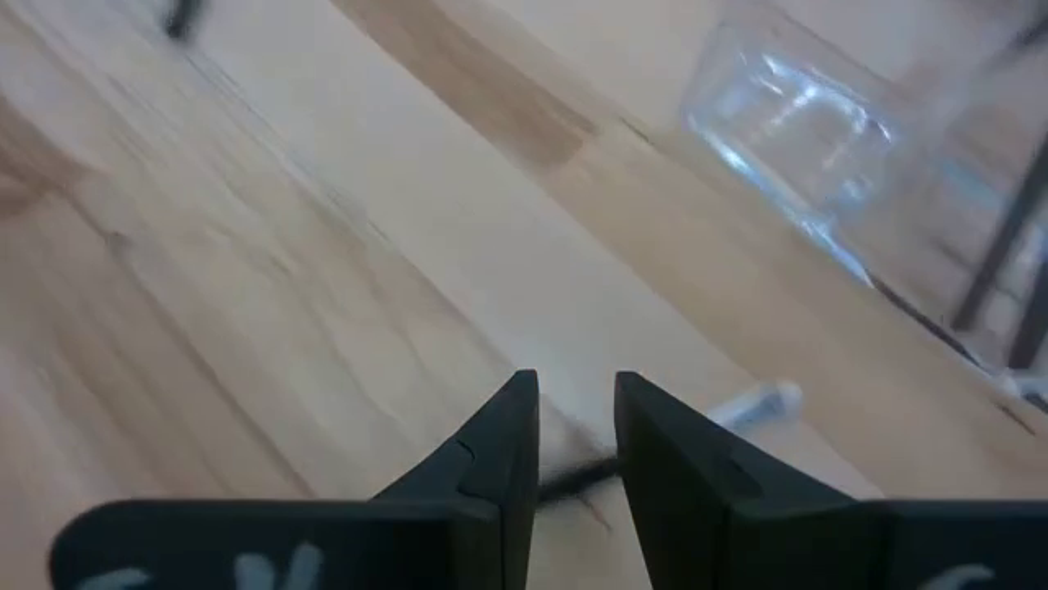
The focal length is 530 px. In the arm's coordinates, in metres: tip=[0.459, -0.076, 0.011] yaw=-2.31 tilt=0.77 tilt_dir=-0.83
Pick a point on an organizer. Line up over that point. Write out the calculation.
Organizer: pixel (804, 122)
Spot straight below the gripper: (559, 411)
Error right in the image ≈ 0.085 m
Error up in the image ≈ 0.099 m
Image right, in the arm's axes = (cos(yaw), sin(yaw)) = (cos(-2.31), sin(-2.31)) = (-0.674, -0.739)
Image up, in the arm's axes = (-sin(yaw), cos(yaw)) = (0.739, -0.674)
Move = error right · image right + error up · image up = 0.085 · (-0.674, -0.739) + 0.099 · (0.739, -0.674) = (0.016, -0.130) m
Target = tip + move = (0.459, -0.076) + (0.016, -0.130) = (0.475, -0.206) m
Length of the move = √(0.016² + (-0.130)²) = 0.131 m
Lined up to begin with (within 0.02 m)? 0.131 ≥ 0.02, so no
